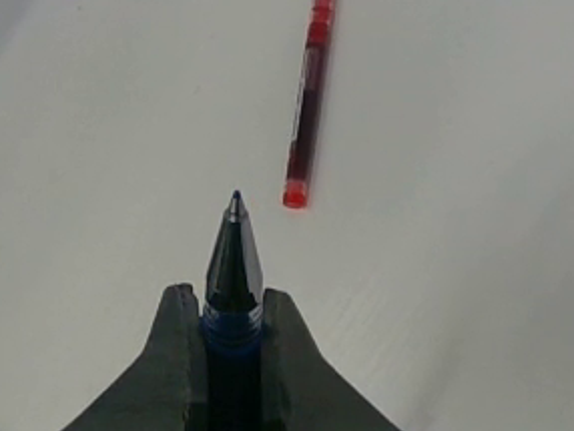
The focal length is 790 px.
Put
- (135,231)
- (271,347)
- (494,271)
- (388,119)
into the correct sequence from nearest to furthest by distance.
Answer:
(271,347), (494,271), (388,119), (135,231)

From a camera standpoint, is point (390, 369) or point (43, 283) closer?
point (390, 369)

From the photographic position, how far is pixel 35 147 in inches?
16.16

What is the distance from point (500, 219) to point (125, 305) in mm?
172

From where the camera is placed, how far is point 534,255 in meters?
0.300

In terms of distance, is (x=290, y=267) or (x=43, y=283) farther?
(x=43, y=283)

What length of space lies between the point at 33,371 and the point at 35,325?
0.022m

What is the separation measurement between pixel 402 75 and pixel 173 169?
11.5 cm

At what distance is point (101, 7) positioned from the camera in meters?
0.417

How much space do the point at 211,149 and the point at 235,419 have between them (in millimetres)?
261

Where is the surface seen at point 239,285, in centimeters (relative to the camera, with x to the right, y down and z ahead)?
(-0.7, 1.0, 10.8)

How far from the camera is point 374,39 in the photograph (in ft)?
1.143

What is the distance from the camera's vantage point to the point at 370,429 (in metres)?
0.084

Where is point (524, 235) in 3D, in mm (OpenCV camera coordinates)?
(90, 8, 303)

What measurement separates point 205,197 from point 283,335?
249 mm

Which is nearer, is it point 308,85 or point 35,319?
point 308,85

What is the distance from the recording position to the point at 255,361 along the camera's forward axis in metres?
0.113

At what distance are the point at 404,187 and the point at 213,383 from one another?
0.735ft

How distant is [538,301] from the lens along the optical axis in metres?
0.295

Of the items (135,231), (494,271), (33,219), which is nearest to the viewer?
(494,271)

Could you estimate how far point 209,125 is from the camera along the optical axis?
37.0 centimetres

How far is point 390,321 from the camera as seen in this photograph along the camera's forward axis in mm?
314

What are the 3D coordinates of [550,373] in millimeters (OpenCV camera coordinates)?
(94, 57, 287)
